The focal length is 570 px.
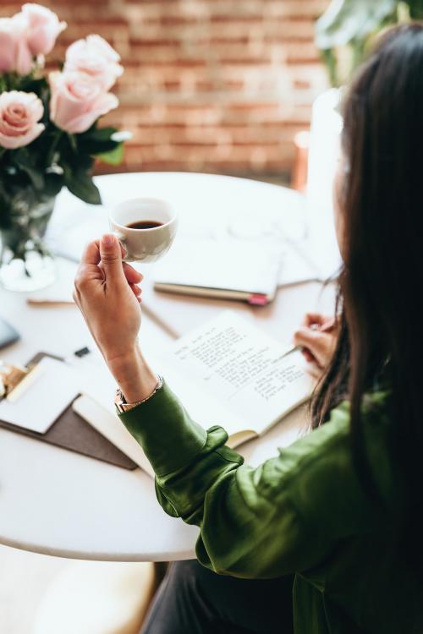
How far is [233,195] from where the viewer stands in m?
1.54

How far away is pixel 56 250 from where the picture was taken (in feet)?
4.33

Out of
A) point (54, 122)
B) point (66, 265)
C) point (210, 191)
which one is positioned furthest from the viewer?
point (210, 191)

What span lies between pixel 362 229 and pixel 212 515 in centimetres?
39

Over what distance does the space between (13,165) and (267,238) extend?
59 cm

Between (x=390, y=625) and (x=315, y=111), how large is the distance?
1.60m

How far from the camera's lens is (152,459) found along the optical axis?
746mm

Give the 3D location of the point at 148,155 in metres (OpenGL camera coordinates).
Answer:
(-0.32, 0.81, -2.88)

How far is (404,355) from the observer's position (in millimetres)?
558

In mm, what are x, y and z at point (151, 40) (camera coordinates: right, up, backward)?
(-267, 1224, -2529)

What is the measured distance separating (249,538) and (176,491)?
12 cm

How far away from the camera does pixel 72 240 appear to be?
135 cm

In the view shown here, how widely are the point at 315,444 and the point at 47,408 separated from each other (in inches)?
19.2

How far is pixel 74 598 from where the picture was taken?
1.25m

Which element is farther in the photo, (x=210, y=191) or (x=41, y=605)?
(x=210, y=191)

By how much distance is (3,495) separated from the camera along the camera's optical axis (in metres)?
0.80

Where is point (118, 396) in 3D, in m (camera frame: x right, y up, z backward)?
(-0.13, -0.11, -0.81)

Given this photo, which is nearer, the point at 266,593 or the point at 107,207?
the point at 266,593

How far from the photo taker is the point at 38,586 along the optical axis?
141cm

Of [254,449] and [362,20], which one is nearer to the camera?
[254,449]

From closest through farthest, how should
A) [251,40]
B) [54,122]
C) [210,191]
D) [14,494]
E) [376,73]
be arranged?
[376,73], [14,494], [54,122], [210,191], [251,40]

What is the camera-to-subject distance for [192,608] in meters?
0.94

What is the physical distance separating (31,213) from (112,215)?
233 millimetres
